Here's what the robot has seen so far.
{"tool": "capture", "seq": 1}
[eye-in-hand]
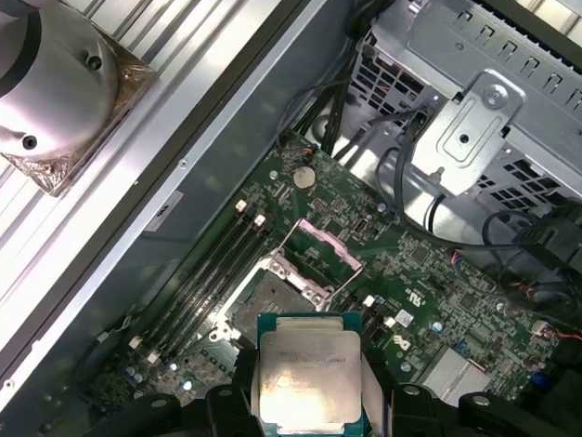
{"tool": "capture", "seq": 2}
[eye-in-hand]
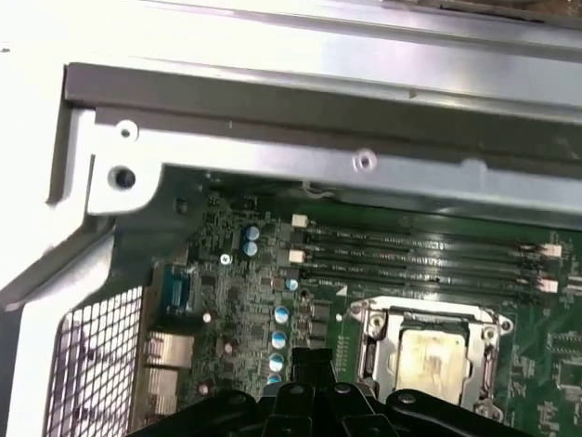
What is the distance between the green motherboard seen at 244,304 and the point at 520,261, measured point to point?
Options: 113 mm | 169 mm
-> 169 mm
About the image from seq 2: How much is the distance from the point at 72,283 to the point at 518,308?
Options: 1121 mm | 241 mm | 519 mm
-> 241 mm
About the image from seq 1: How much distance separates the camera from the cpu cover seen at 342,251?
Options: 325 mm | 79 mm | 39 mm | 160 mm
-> 325 mm
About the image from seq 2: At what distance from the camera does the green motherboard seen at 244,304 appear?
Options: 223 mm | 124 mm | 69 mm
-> 223 mm
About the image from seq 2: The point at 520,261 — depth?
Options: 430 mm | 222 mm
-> 222 mm
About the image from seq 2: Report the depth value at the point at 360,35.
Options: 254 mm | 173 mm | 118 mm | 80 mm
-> 254 mm
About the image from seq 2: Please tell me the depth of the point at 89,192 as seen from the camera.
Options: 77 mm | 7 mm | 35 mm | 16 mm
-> 77 mm
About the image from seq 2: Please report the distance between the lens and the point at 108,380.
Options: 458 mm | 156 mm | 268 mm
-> 156 mm
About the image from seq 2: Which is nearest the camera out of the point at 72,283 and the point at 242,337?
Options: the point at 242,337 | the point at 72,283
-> the point at 72,283
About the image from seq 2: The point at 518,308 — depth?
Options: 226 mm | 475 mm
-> 226 mm
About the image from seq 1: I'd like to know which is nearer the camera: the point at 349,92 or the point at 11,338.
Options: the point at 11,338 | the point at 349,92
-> the point at 11,338
